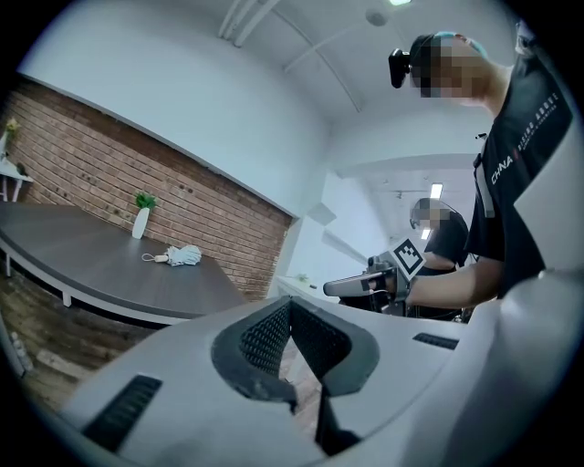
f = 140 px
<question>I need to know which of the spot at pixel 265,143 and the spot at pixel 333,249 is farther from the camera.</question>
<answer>The spot at pixel 333,249 is further.</answer>
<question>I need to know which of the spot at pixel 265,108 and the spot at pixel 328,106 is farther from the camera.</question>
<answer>The spot at pixel 328,106 is further.</answer>
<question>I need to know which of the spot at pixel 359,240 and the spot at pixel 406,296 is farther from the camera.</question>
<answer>The spot at pixel 359,240 is further.</answer>
